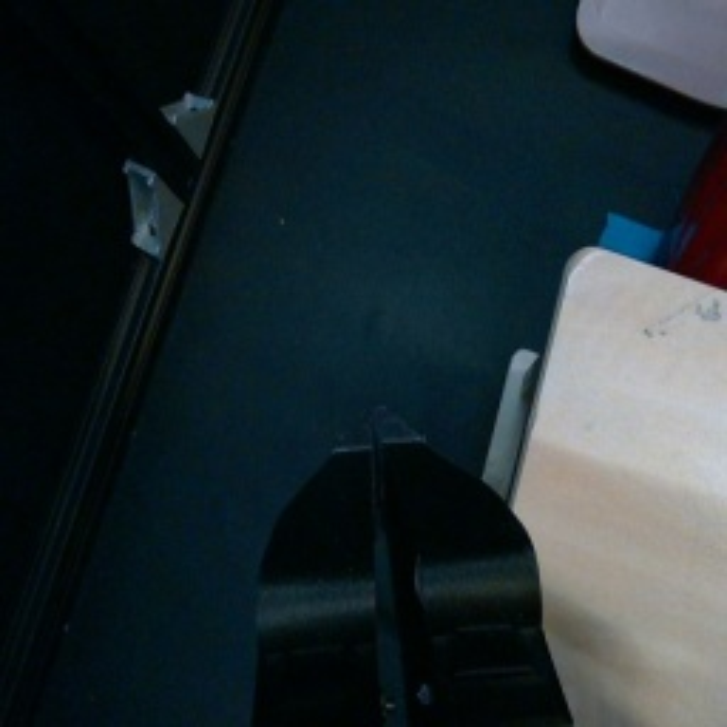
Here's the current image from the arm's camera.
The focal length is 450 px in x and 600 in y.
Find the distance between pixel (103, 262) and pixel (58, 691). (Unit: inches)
About 7.4 in.
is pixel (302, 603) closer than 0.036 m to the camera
Nope
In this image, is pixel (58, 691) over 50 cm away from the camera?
Nope
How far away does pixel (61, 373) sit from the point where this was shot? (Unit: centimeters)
About 24.7 cm from the camera.
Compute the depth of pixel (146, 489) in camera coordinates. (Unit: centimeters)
About 26.3 cm from the camera.
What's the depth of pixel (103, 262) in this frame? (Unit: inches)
Estimated at 10.0 in.
